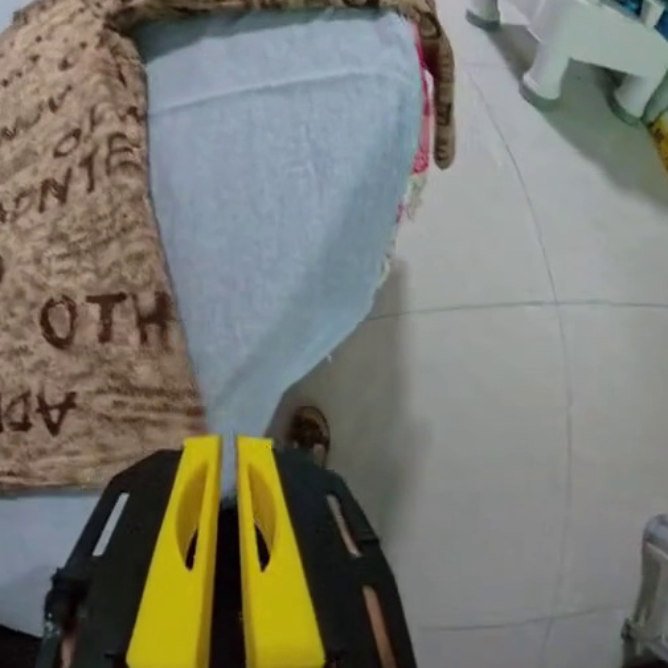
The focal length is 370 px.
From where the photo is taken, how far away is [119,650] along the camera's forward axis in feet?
0.130

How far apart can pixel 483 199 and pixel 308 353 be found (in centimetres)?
94.1

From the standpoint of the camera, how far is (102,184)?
208mm

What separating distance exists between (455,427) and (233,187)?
828mm

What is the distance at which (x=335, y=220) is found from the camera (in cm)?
19.1

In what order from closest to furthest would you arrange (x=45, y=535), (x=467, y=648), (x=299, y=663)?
1. (x=299, y=663)
2. (x=45, y=535)
3. (x=467, y=648)

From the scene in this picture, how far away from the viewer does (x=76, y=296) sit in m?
0.193

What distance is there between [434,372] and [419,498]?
307 millimetres

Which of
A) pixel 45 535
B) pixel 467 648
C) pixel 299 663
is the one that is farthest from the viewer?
pixel 467 648

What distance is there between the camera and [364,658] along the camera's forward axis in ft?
0.163

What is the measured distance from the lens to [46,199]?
21.6 cm

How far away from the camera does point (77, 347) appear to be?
0.610 ft

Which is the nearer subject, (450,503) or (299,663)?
(299,663)

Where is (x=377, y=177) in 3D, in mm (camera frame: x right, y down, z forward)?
(26, -83, 198)

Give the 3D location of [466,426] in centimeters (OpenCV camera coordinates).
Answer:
(33.2, 20.5, 88.7)

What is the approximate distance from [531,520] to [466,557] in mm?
196

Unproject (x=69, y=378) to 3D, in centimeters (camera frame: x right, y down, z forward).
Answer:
(-15.5, 1.8, 18.2)

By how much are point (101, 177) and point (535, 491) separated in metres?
1.033

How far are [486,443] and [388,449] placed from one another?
0.249 meters

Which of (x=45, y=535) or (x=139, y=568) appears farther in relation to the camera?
(x=45, y=535)

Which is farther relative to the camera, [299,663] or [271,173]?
[271,173]

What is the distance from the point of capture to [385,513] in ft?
2.756

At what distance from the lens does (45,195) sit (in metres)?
0.217
